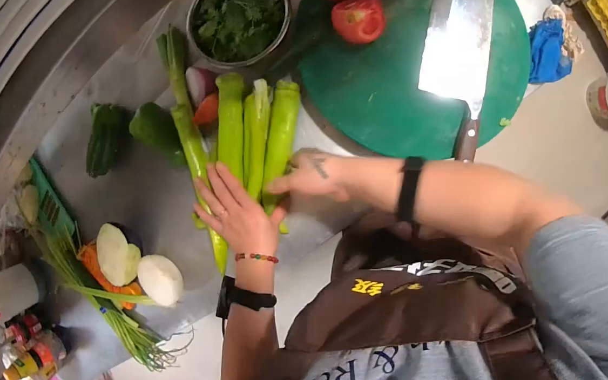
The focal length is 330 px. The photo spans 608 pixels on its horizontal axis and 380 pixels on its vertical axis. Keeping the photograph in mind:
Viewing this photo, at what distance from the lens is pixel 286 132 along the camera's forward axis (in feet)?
1.66

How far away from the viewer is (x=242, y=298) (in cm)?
45.3

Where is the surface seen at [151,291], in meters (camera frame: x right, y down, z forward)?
(-0.306, 0.201, 0.588)

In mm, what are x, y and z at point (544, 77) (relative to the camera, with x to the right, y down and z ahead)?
(455, -211, 487)

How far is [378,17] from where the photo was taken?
17.56 inches

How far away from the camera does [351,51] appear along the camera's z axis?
1.615 feet

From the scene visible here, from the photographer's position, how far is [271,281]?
0.48 m

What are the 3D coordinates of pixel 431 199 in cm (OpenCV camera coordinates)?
(12.4, 1.1, 31.0)

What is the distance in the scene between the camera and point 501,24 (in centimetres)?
44.5

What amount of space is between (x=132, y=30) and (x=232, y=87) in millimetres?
291

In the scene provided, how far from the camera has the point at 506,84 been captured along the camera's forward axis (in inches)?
18.33

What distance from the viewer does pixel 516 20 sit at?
0.44 m

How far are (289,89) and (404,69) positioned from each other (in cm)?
18.8

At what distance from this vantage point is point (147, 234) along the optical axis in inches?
25.06
